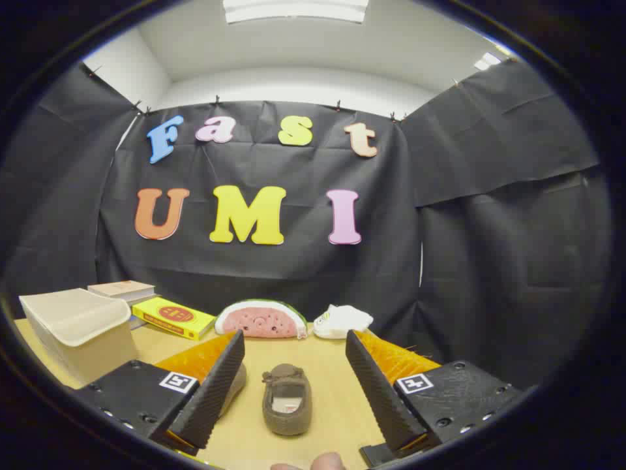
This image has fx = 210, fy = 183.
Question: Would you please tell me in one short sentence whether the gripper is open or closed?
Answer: The gripper is open.

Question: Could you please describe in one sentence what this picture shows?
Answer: A wide-angle view shows a gripper over a light tabletop with a small brown shoe, a cream bin, a yellow box and a watermelon-slice shape, in front of black fabric decorated with colourful letters.

Question: How far away does the spot at (x=342, y=320) sit from the point where this was shot?
Answer: 59.8 centimetres

Question: depth of the surface at (x=349, y=89)
Answer: 114.6 centimetres

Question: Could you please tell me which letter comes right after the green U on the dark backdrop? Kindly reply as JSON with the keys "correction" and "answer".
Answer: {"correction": "The letter U is orange, not green.", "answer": "M"}

Question: nearer the camera? the plush watermelon slice at (x=261, y=320) or the surface at (x=131, y=192)
Answer: the plush watermelon slice at (x=261, y=320)

Question: From where this photo was taken, how far away is the surface at (x=463, y=251)?
Answer: 72.1 centimetres

